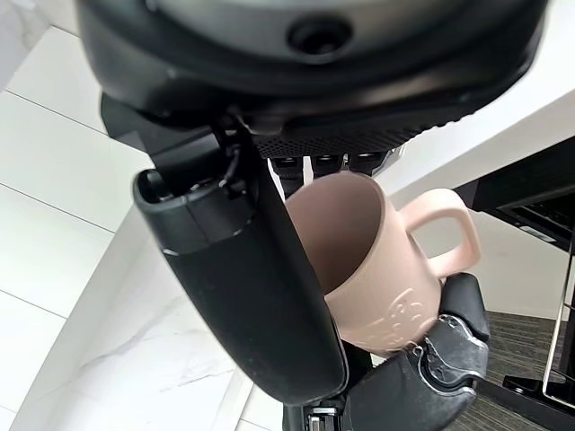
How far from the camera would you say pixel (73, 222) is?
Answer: 92.0 cm.
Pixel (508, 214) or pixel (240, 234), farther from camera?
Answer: The farther one is pixel (508, 214).
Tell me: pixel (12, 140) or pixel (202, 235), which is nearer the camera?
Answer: Closer: pixel (202, 235)
